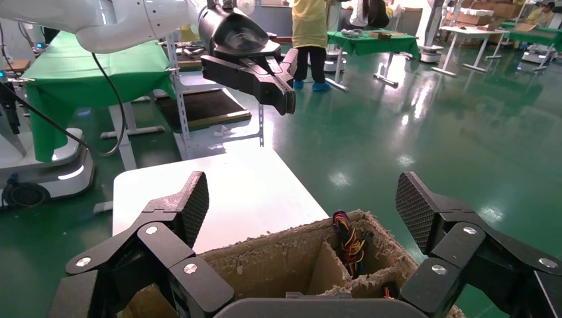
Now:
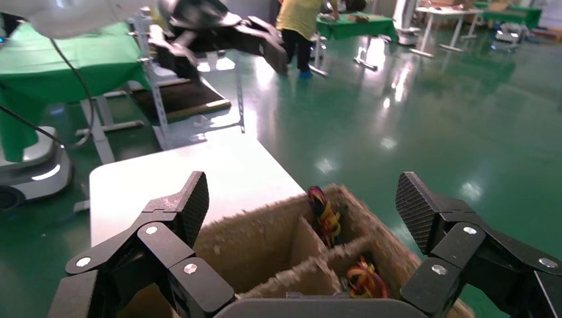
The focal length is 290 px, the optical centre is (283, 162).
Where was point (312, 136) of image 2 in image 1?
[329, 150]
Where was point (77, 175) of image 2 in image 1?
[99, 177]
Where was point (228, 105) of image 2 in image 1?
[249, 115]
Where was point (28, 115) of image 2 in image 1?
[59, 118]
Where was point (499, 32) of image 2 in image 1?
[526, 53]
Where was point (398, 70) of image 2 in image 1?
[419, 87]
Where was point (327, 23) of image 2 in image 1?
[349, 38]
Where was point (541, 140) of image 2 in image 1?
out of view
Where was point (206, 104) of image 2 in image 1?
[227, 114]
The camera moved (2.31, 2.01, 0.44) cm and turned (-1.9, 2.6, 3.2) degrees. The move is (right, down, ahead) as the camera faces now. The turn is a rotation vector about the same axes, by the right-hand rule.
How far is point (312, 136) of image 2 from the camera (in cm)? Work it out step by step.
Match in image 1: (329, 150)
Lens distortion: small
With the camera's turn undone = (329, 150) rotated by (1.9, -2.6, -3.2) degrees = (315, 138)
Shift in x = 315 - 312 = 3 px, too small to triangulate
Estimated depth: about 238.2 cm
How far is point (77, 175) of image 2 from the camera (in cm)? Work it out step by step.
Match in image 1: (99, 177)
Lens distortion: small
With the camera's turn undone = (99, 177) rotated by (1.9, -2.6, -3.2) degrees = (81, 179)
Shift in x = 81 - 77 = 4 px, too small to triangulate
Estimated depth: about 183.8 cm
